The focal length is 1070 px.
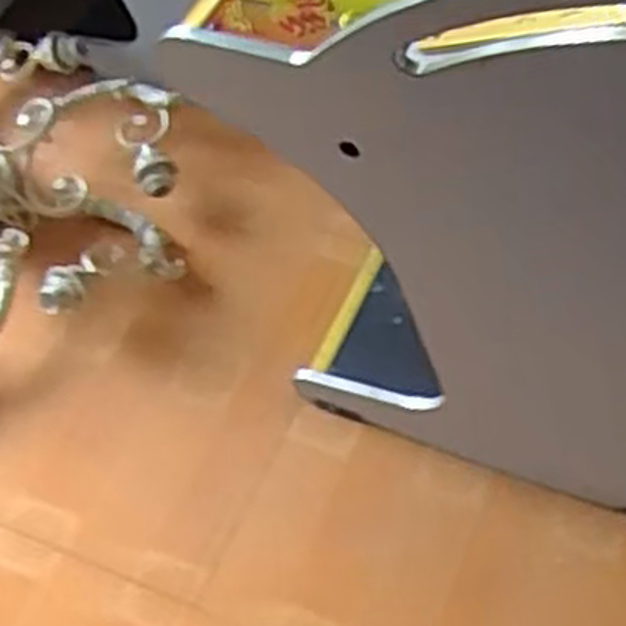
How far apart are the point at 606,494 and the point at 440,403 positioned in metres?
0.23

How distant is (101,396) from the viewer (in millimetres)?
1463

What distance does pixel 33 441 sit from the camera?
1.46 meters

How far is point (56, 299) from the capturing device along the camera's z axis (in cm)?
142.2

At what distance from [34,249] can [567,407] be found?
0.75 metres

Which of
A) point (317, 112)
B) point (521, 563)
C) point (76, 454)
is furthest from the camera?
point (76, 454)

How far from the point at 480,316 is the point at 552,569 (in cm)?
38.5

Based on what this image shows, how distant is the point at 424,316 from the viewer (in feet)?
3.74

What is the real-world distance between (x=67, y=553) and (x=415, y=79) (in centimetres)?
80.9

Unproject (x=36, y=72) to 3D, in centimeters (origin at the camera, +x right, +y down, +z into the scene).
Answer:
(-39.9, -35.2, 158.9)

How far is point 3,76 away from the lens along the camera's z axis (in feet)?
5.26

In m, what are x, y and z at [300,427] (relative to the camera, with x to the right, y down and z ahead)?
(-0.012, 0.142, 1.418)

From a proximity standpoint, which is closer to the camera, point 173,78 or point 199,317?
point 173,78

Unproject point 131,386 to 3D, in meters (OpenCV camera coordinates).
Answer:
(-0.229, 0.088, 1.466)

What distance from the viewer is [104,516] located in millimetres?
1407

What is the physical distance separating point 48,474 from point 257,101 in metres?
0.67

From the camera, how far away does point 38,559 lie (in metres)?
1.39

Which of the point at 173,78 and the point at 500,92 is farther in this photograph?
the point at 173,78

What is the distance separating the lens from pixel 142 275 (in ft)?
4.84

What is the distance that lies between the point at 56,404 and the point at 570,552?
67.4 centimetres

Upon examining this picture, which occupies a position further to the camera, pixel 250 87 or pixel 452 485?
pixel 452 485

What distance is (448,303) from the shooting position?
109.7 centimetres

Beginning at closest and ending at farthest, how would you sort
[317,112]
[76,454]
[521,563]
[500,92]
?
[500,92] < [317,112] < [521,563] < [76,454]
